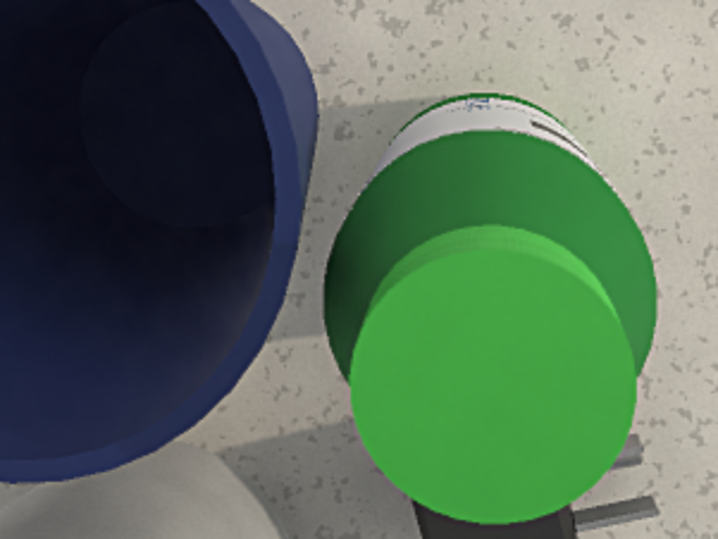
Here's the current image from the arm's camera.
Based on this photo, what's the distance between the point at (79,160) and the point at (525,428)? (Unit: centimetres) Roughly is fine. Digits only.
14
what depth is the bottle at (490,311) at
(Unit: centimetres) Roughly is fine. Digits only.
12
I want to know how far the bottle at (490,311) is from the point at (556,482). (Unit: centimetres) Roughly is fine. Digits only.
2
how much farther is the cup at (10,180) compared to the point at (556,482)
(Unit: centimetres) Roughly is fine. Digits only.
8
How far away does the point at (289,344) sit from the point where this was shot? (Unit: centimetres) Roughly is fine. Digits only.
25
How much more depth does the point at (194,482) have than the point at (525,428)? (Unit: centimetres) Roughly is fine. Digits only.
11
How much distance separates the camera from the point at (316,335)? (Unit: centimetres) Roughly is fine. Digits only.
25
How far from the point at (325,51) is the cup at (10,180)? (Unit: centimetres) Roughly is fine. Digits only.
7
